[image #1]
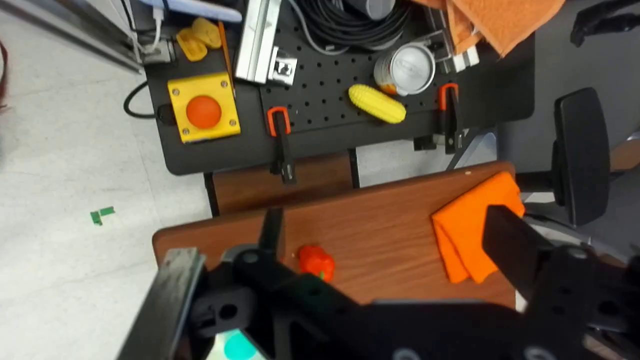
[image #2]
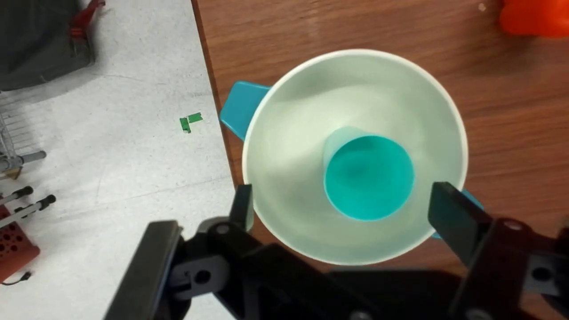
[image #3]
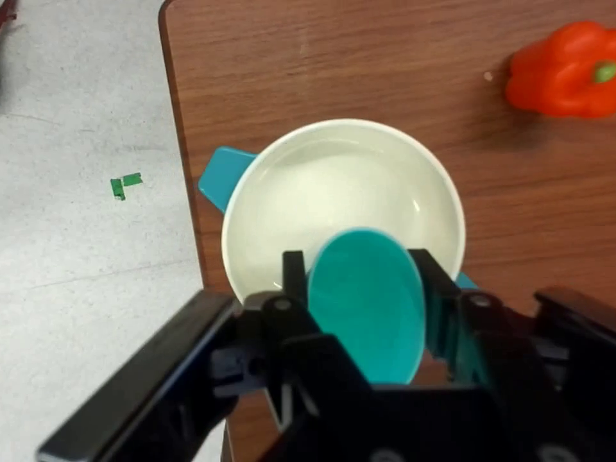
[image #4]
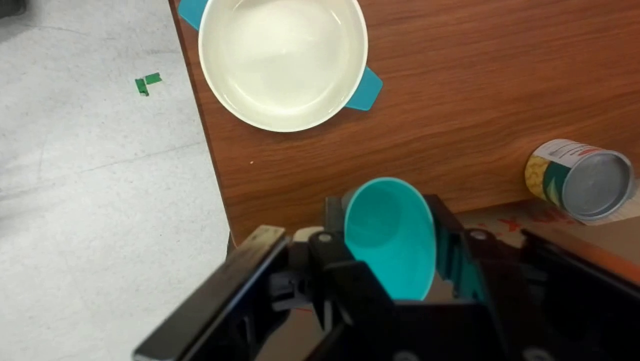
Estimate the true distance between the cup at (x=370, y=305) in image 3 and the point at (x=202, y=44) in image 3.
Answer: 0.191 meters.
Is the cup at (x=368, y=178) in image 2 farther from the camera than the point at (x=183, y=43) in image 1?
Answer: No.
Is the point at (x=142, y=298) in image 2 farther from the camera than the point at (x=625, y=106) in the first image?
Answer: No.
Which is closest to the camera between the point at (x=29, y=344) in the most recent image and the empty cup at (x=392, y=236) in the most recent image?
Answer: The empty cup at (x=392, y=236) in the most recent image.
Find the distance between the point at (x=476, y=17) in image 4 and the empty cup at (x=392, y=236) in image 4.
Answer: 0.251 meters.
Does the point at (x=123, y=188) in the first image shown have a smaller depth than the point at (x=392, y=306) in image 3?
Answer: No.
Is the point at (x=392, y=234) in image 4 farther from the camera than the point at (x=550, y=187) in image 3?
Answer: No.
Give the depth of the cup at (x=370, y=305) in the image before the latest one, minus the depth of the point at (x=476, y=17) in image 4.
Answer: -0.147 meters.
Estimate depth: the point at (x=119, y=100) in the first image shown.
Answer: 1.116 meters.
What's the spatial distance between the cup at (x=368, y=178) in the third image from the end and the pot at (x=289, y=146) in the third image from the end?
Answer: 0.075 meters.
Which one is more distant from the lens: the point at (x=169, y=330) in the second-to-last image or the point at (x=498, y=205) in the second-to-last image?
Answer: The point at (x=498, y=205) in the second-to-last image.
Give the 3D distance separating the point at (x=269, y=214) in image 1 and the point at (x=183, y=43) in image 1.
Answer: 0.426 meters.
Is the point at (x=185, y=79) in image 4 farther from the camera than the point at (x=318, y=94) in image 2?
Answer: Yes.
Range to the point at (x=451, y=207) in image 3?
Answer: 0.237 meters.
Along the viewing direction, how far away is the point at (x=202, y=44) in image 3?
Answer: 0.280 meters.
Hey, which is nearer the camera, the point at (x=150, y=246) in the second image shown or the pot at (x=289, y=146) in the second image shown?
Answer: The point at (x=150, y=246) in the second image shown.
